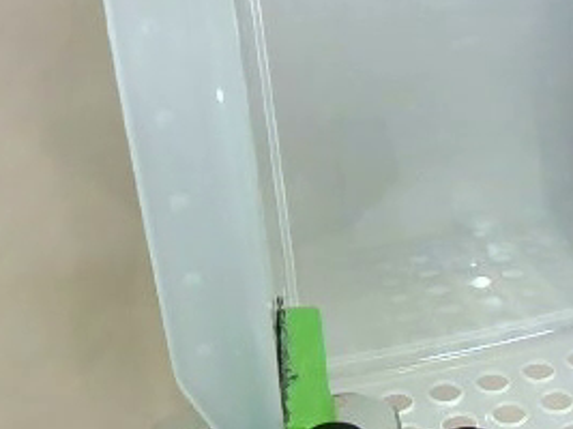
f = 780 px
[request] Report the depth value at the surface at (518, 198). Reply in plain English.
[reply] It's about 196 mm away.
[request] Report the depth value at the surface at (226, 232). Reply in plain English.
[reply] It's about 91 mm away.
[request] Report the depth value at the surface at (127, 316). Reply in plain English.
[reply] It's about 204 mm away.
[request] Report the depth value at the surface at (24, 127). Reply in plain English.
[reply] It's about 182 mm away.
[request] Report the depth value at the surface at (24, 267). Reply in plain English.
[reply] It's about 197 mm away.
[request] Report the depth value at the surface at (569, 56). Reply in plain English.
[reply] It's about 181 mm away.
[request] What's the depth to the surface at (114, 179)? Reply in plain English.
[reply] 188 mm or so.
